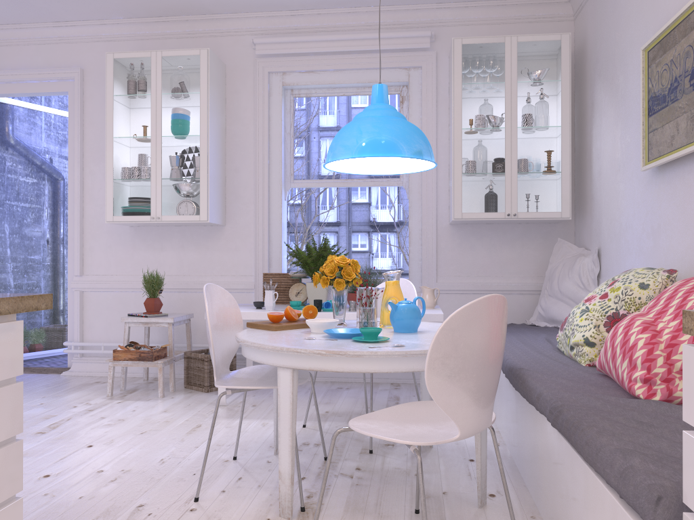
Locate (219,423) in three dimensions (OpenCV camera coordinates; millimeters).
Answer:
(-736, 948, 3481)

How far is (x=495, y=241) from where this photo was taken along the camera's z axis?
464 cm

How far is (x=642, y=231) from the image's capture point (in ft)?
10.5

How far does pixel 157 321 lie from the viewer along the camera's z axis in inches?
171

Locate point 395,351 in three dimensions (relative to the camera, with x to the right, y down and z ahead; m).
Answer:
(0.17, 0.31, 2.06)

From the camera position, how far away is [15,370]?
1.58 m

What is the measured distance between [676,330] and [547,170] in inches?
95.1

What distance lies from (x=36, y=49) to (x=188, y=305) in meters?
2.54

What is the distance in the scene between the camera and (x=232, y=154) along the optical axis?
16.0 feet

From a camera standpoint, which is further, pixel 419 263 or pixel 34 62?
pixel 34 62

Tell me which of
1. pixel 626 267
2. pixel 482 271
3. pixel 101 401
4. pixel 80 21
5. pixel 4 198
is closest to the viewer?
pixel 626 267

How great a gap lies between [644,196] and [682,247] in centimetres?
54

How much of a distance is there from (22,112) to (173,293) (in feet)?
7.92

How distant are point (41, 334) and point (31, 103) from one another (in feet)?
7.25

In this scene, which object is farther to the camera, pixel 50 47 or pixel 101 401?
pixel 50 47

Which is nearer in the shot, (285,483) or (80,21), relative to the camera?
(285,483)

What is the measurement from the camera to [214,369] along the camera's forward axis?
2.48 m

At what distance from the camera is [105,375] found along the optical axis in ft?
16.1

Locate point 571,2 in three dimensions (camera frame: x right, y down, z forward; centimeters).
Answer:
(169, -194, 453)

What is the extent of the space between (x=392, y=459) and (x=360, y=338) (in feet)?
2.76

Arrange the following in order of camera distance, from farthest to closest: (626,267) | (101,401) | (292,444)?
(101,401) → (626,267) → (292,444)

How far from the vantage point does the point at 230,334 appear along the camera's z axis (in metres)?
2.73

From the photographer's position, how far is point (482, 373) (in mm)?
1686
